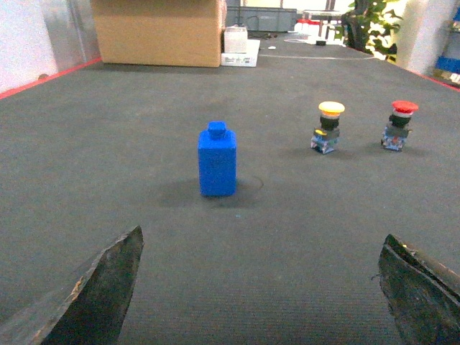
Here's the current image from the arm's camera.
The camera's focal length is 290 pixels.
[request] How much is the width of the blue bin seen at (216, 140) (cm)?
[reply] 4.6 cm.
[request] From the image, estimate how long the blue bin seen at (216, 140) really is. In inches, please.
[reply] 3.8 in.
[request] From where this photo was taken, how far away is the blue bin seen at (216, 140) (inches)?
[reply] 14.1 in.
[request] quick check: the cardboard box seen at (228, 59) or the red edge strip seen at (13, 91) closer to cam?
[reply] The red edge strip.
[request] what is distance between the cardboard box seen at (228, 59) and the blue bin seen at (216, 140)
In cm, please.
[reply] 91.0 cm.
